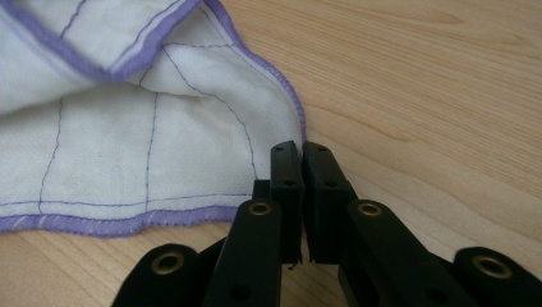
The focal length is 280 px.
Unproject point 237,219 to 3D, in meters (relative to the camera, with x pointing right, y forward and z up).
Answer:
(-0.008, 0.065, -0.015)

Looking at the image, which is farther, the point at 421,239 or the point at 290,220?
the point at 421,239

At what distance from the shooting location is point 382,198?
0.377ft

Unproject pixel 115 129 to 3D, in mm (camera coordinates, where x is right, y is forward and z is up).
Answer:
(-61, 110, 9)

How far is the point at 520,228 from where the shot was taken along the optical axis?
0.357 feet

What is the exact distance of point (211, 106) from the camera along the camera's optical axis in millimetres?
116

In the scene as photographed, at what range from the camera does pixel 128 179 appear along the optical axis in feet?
0.33

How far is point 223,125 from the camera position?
0.11m

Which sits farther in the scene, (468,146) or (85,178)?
(468,146)

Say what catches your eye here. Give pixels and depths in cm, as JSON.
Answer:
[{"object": "cloth", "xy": [128, 128], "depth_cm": 11.0}]

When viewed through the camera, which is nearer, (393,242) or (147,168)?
(393,242)

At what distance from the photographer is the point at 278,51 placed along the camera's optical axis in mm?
153

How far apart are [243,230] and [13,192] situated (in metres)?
0.09

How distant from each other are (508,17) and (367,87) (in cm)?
10.5

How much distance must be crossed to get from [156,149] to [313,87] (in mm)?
81

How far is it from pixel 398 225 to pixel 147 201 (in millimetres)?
80

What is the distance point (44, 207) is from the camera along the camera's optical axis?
96mm

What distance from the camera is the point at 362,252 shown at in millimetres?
61
